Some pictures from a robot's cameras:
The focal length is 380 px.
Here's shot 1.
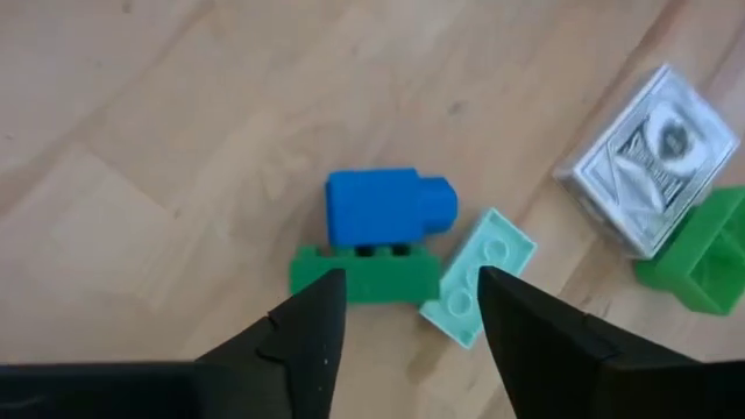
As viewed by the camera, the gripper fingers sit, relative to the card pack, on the left.
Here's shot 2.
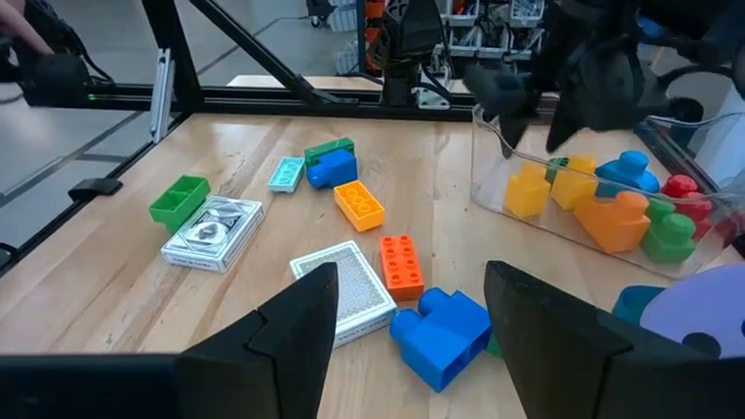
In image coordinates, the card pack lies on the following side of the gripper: left.
